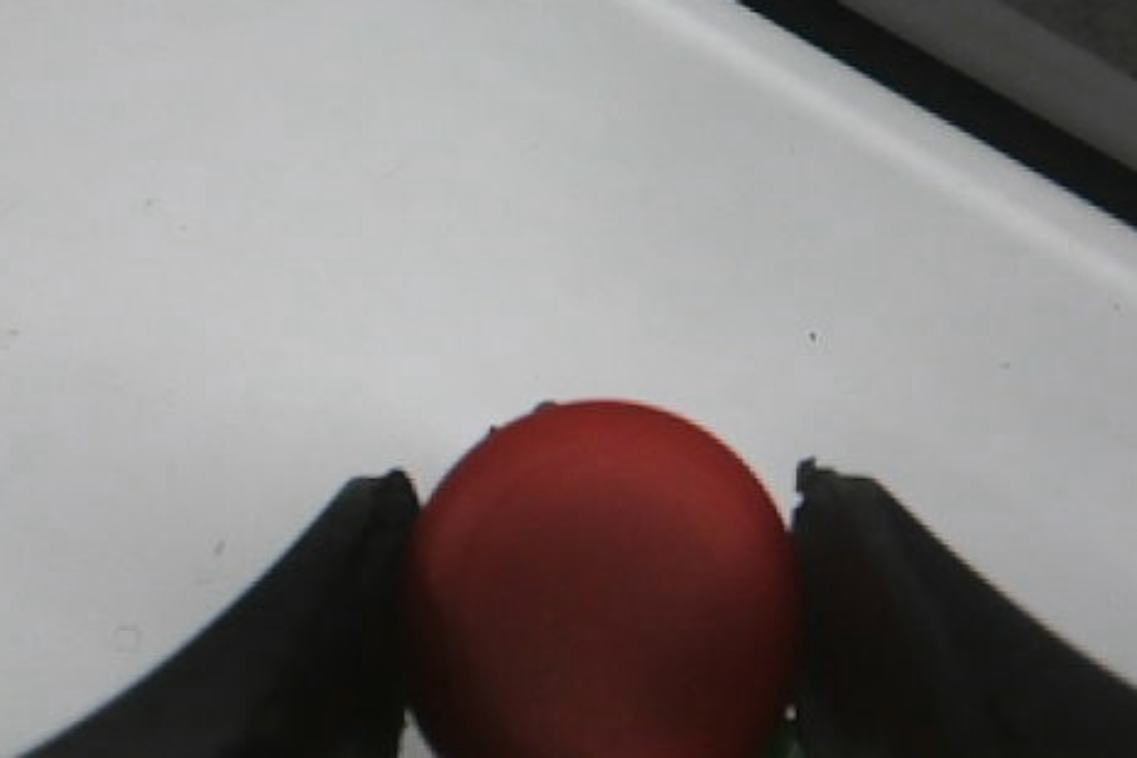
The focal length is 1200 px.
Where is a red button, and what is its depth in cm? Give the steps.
Pixel: (601, 612)
Edge pixels: (405, 619), (797, 619)
Size in the image = 797 - 405 = 392 px
Real size ≈ 3.3 cm
Distance from the camera = focal length × real size / size in the image = 1200 × 3.3 / 392 = 10.1 cm
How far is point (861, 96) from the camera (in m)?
0.329
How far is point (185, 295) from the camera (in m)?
0.283
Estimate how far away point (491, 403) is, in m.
0.288
